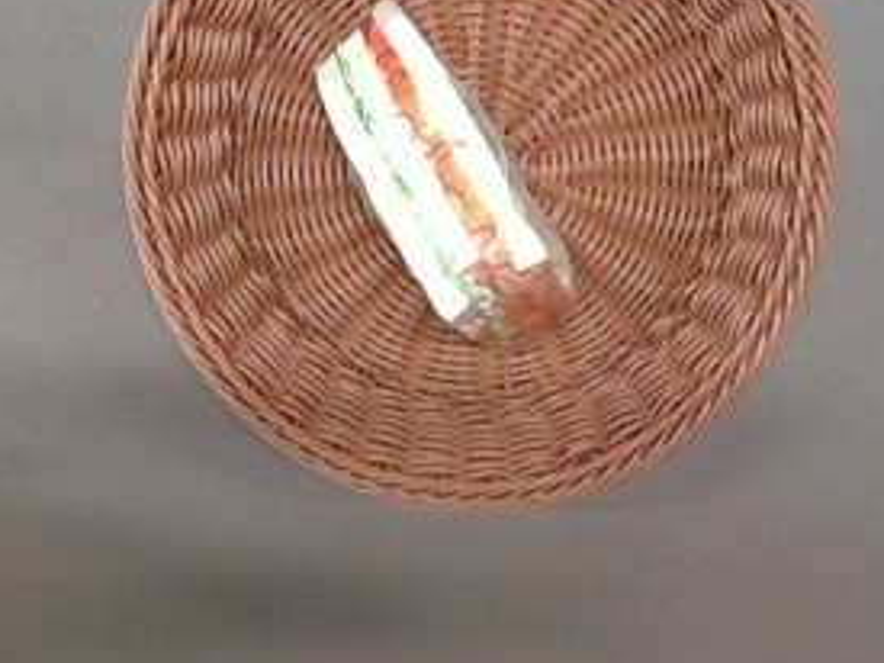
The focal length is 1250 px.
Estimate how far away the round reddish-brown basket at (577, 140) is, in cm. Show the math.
Physical span ≈ 28.9 cm
Opposite edges: (126, 140), (834, 140)
Apparent span = 834 - 126 = 708 px
Depth = focal length · physical span / apparent span = 1250 · 28.9 / 708 = 51.0 cm
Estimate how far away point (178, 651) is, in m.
0.646
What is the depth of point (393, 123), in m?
0.490
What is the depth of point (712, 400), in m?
0.544
